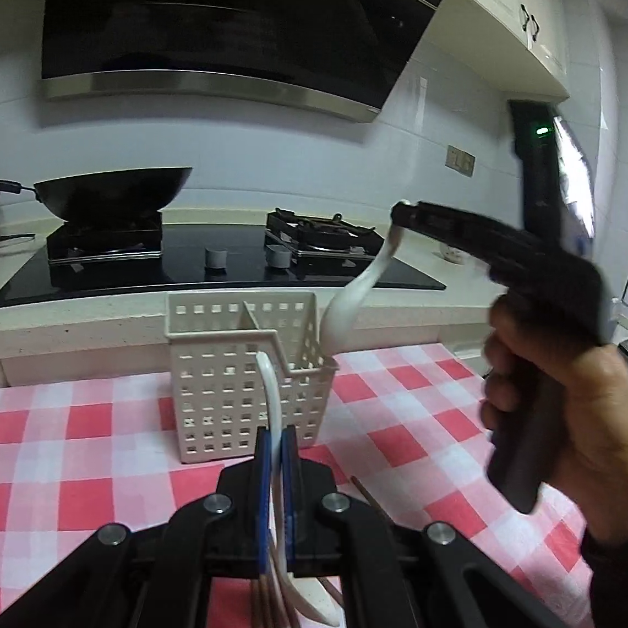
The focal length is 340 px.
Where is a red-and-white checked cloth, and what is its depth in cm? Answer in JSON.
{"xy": [34, 467], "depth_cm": 26.9}
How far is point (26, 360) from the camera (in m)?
0.351
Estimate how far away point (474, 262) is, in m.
1.020
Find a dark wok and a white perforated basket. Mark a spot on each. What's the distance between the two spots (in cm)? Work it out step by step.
Dark wok: pixel (108, 198), depth ≈ 44.0 cm
White perforated basket: pixel (215, 333), depth ≈ 24.4 cm
Offset across the image ≈ 31.2 cm
Depth offset = 44.0 − 24.4 = 19.6 cm
Straight-line distance = √(offset across the image² + depth offset²) = √(31.2² + 19.6²) = 36.8 cm
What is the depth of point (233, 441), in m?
0.313
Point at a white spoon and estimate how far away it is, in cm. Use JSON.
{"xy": [337, 323], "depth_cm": 27.1}
